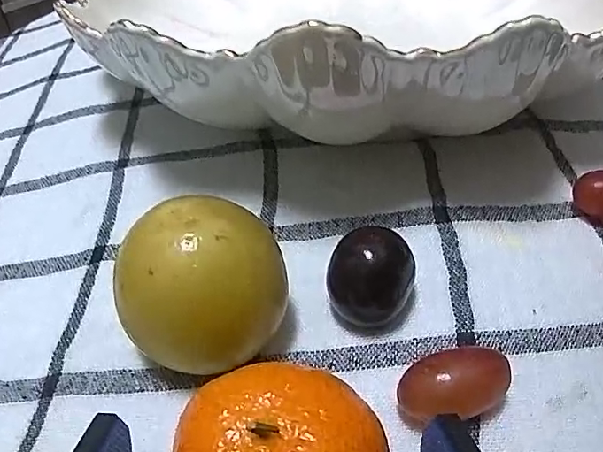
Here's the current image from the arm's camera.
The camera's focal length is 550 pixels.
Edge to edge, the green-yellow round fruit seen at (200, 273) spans 4 cm.
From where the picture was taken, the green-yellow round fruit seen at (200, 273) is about 13 cm away.
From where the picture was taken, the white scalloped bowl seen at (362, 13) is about 29 cm away.
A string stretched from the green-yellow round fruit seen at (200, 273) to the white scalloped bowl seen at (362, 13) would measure 23 cm.
